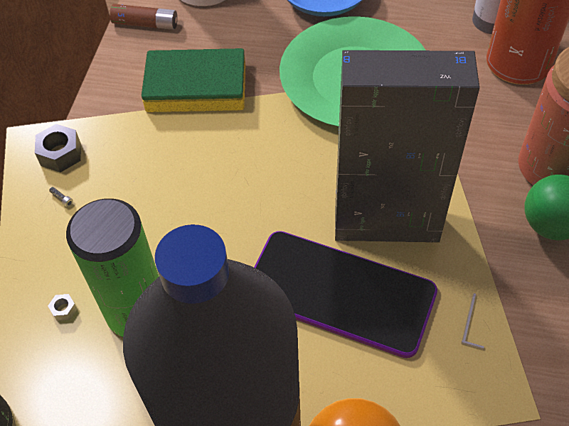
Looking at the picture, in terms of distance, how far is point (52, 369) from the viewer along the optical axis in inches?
25.00

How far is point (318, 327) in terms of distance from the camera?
647 mm

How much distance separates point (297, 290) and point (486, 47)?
0.35 meters

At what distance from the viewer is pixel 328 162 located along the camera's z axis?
745mm

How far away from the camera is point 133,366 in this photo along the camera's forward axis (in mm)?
379

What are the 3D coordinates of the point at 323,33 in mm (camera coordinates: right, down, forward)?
(42, -190, 826)

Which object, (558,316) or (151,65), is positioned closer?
(558,316)

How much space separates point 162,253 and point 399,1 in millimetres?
622

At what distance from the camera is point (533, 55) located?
755mm

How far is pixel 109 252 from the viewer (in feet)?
1.77

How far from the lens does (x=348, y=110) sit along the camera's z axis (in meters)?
0.55

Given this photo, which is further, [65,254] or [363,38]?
[363,38]

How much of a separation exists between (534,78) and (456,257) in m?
0.22

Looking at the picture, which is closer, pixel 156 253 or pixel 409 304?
pixel 156 253

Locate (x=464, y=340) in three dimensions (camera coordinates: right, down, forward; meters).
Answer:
(0.146, 0.104, 0.636)

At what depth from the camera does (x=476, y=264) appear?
679mm

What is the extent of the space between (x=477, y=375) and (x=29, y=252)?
15.72 inches
